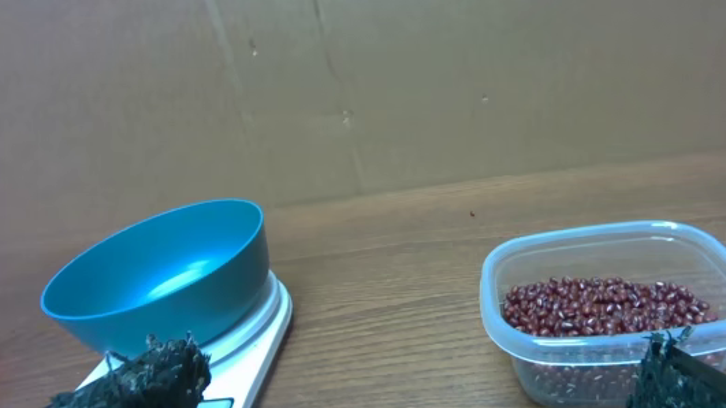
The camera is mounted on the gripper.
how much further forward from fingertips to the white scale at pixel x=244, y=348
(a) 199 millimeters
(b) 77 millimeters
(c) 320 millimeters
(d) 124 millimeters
a
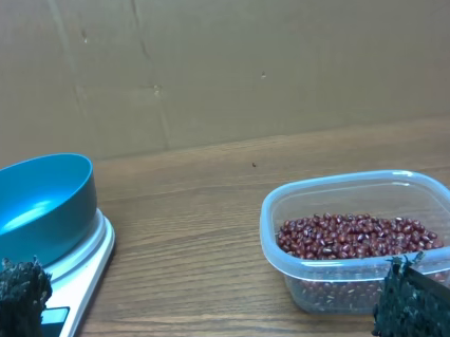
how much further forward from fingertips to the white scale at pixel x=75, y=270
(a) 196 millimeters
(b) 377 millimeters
a
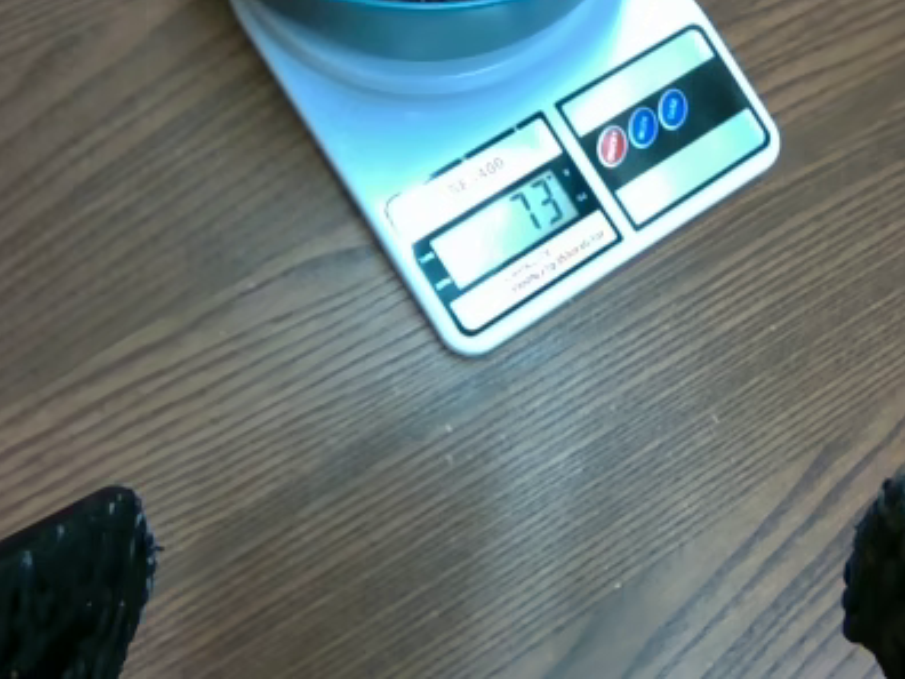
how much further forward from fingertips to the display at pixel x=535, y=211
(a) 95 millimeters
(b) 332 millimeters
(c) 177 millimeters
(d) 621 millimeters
c
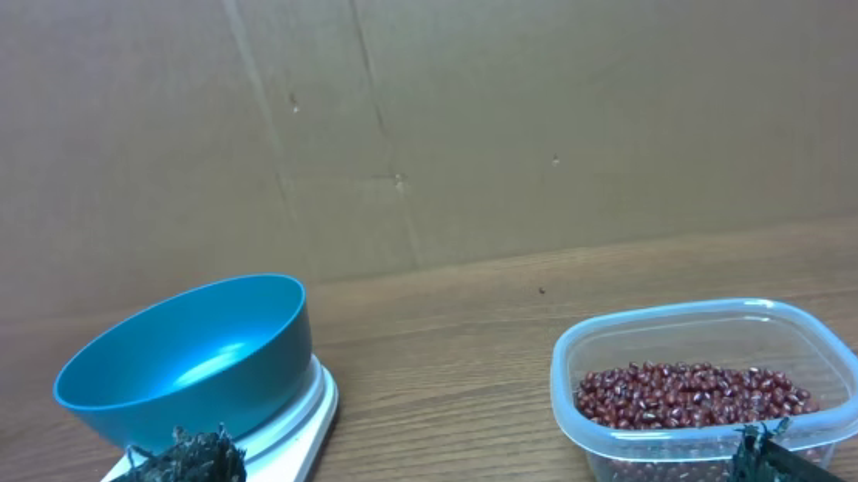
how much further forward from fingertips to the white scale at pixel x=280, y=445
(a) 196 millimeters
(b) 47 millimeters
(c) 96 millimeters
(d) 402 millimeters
a
